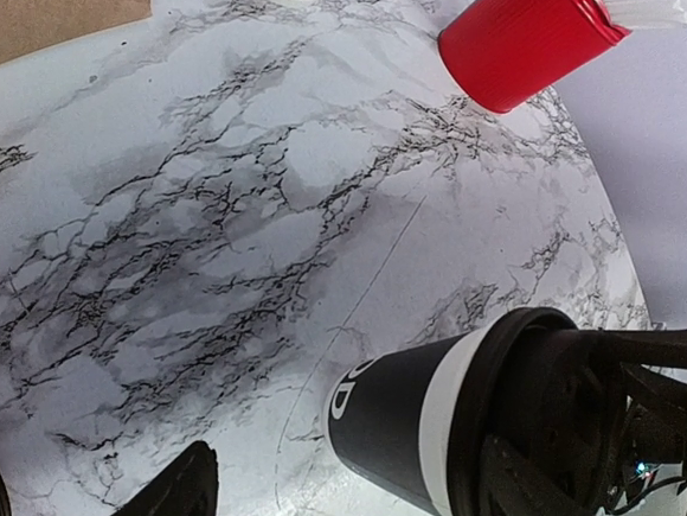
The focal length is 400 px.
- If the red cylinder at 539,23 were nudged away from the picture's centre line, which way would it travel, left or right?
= right
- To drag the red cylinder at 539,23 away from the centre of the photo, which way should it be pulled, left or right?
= right
